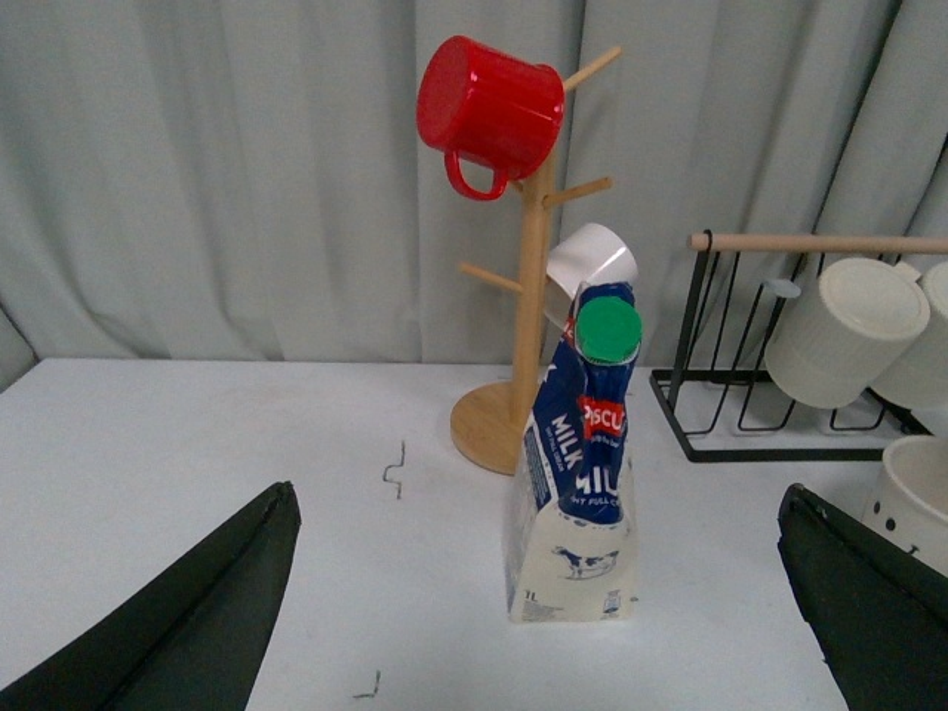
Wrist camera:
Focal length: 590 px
To make more packing room between the gripper and the cup at (919, 504), which direction should the cup at (919, 504) be pushed, as seen from the camera, left or right? right
Seen from the reverse side of a transparent slide of this photo, which side of the milk at (578, 489) is the cup at (919, 504) on: left or right? left
